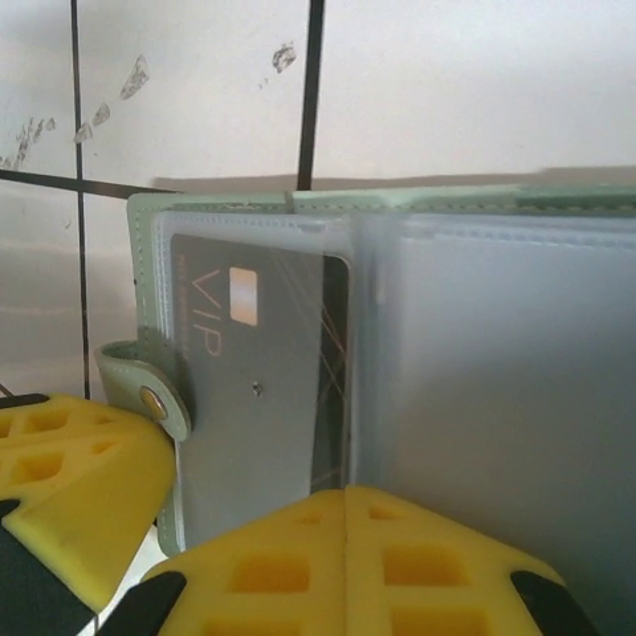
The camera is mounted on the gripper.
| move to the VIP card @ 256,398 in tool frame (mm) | 18 left / 10 up / 23 forward |
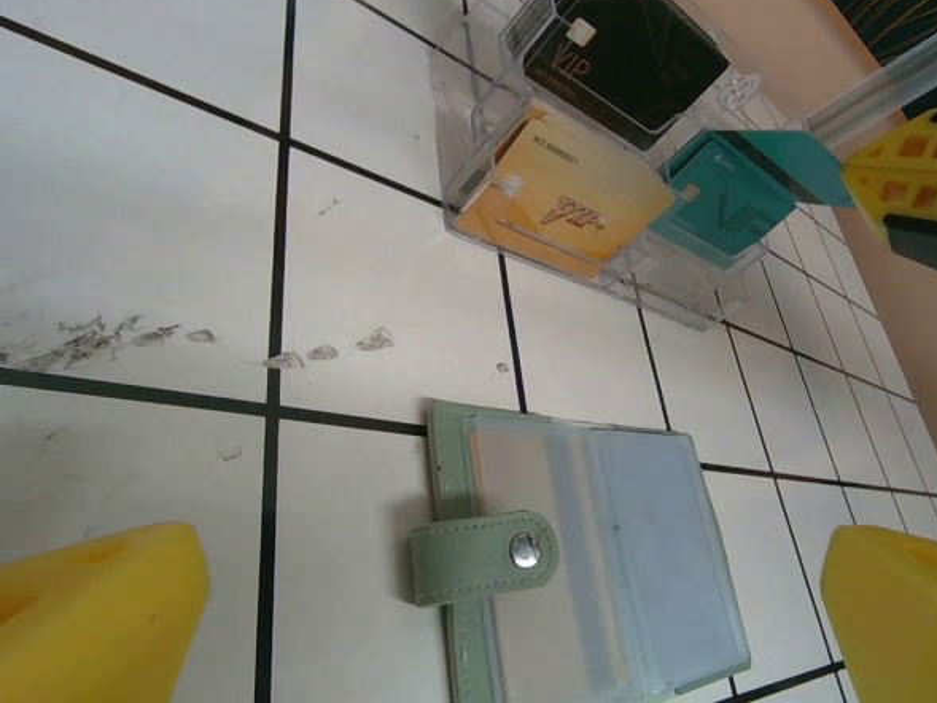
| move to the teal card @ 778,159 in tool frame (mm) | 126 right / 11 up / 231 forward |
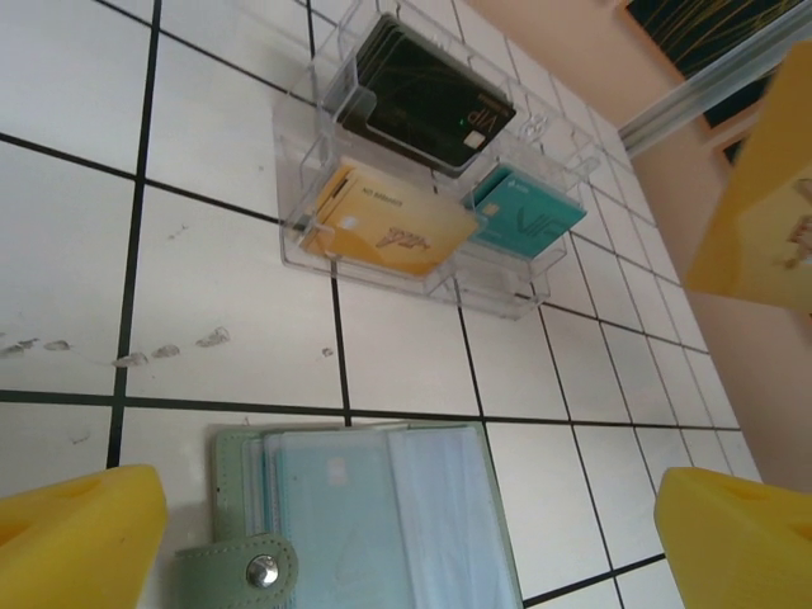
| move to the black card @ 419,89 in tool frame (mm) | 5 right / 59 up / 198 forward |
